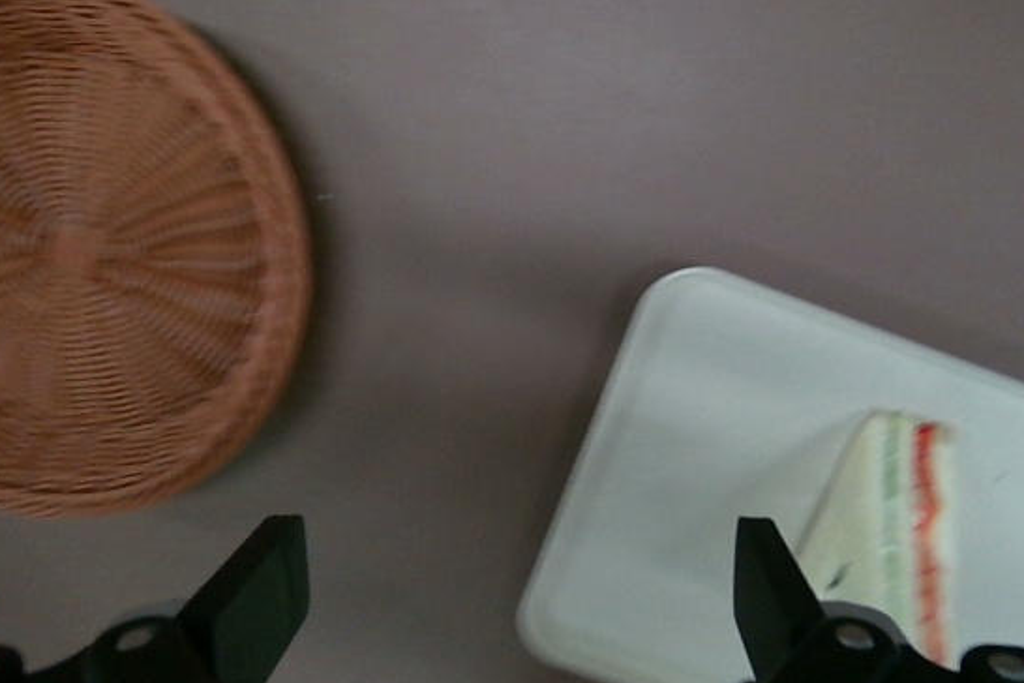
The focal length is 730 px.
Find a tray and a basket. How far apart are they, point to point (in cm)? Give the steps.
Tray: pixel (726, 434), depth ≈ 43.3 cm
Basket: pixel (107, 248), depth ≈ 41.3 cm
Offset in the image plane ≈ 37.3 cm
Depth offset = 43.3 - 41.3 = 2.0 cm
Distance = √(offset in the image plane² + depth offset²) = √(37.3² + 2.0²) = 37.4 cm
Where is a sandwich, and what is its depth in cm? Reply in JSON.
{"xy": [893, 516], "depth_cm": 38.4}
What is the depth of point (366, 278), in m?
0.425
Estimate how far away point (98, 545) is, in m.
0.463
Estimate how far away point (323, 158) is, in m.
0.413
